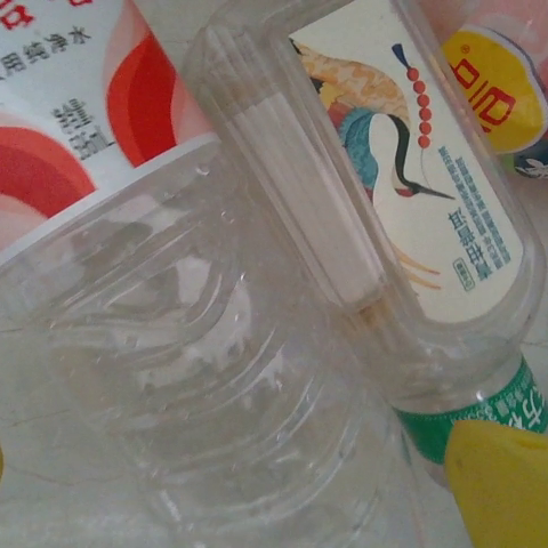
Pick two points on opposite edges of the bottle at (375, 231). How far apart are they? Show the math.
Physical size ≈ 5.0 cm
Opposite edges: (309, 272), (492, 160)
Apparent size = √((492 − 309)² + (272 − 160)²) = 215 px
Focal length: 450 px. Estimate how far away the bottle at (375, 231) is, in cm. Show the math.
Distance from the camera = focal length × physical size / apparent size = 450 × 5.0 / 215 = 10.5 cm
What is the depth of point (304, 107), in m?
0.098
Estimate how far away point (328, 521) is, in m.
0.158
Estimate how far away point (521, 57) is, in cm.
11.6
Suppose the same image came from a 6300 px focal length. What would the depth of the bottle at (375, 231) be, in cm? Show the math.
Distance from the camera = focal length × physical size / apparent size = 6300 × 5.0 / 215 = 146.5 cm
